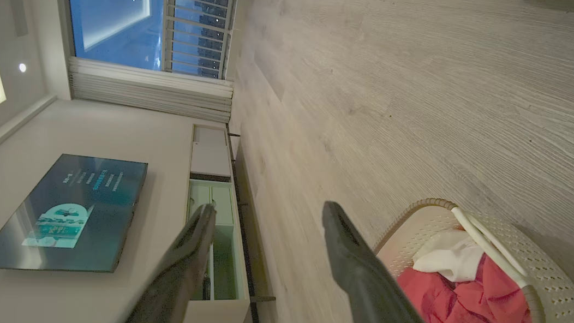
I want to know how far the surface at <110, 192> is from the camera. In meters, please. -> 1.96
Quick one: the surface at <78, 309> nearer the lens than the surface at <364, 150>? -> no
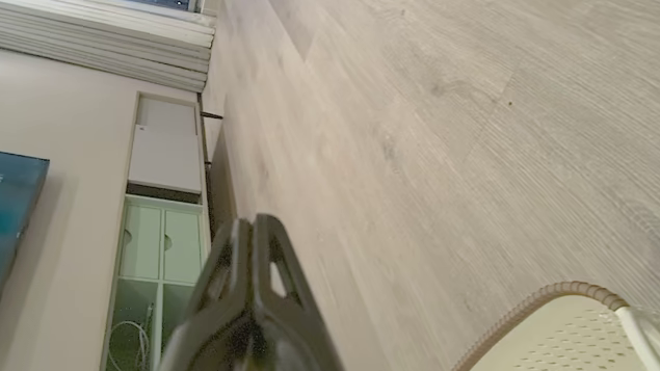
I want to know how far the surface at <180, 85> is from the camera. In meters, please. -> 3.76
Quick one: the surface at <551, 335> nearer the lens than the surface at <346, 137>? -> yes
